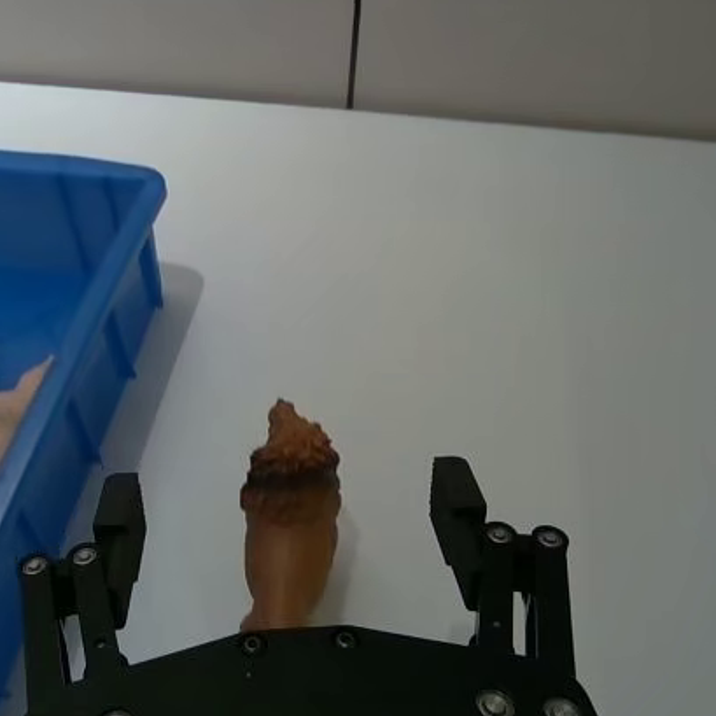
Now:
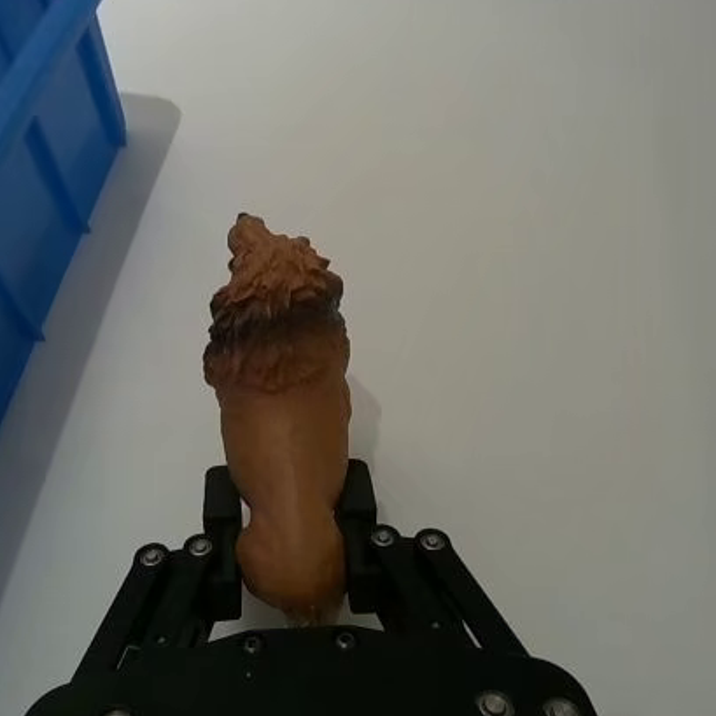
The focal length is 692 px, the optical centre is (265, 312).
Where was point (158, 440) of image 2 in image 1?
[186, 546]
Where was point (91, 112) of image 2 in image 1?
[142, 288]
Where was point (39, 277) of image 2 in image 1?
[100, 416]
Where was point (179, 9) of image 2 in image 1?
[203, 191]
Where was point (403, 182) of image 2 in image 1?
[374, 348]
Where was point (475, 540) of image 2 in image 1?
[417, 630]
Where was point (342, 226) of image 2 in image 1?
[327, 382]
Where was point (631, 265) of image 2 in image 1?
[540, 422]
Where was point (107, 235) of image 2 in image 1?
[147, 380]
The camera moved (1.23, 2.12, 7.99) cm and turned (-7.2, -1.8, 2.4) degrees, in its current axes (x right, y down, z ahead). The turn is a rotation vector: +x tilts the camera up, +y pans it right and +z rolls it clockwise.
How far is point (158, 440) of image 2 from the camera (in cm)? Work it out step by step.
In image 1: (186, 546)
Lens distortion: small
Without the rotation = (186, 546) rotated by (7.2, 1.8, -2.4) degrees = (218, 455)
Shift in x = 218 − 158 = 60 px
Pixels from centre = 218 − 265 = -47 px
Depth = (focal length × move right − pixels from centre × move ahead) ÷ shift = (692 × 1.23 − (-47) × 7.99) ÷ 60 = (851.16 − (-375.53)) ÷ 60 = 1226.69 ÷ 60 = 20.4 cm
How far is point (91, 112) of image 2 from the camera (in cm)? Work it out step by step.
In image 1: (142, 288)
Lens distortion: small
Without the rotation = (142, 288) rotated by (7.2, 1.8, -2.4) degrees = (160, 205)
Shift in y = 205 − 112 = 93 px
Pixels from centre = 205 − 312 = -107 px
Depth = (focal length × move down − pixels from centre × move ahead) ÷ shift = (692 × 2.12 − (-107) × 7.99) ÷ 93 = (1467.04 − (-854.93)) ÷ 93 = 2321.97 ÷ 93 = 25.0 cm
